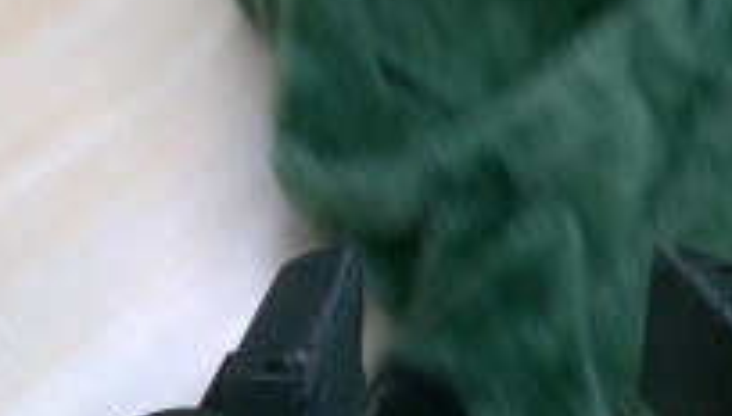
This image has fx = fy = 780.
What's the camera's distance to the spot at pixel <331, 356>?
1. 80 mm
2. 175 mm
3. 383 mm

1

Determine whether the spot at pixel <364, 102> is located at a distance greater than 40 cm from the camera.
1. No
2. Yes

1

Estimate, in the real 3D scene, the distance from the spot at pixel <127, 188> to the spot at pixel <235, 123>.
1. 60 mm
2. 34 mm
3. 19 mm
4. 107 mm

2

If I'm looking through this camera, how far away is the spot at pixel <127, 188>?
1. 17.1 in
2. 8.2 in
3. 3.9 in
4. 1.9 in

2

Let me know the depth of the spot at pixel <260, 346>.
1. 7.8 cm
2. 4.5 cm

1

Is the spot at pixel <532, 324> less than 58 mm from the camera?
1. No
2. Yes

1

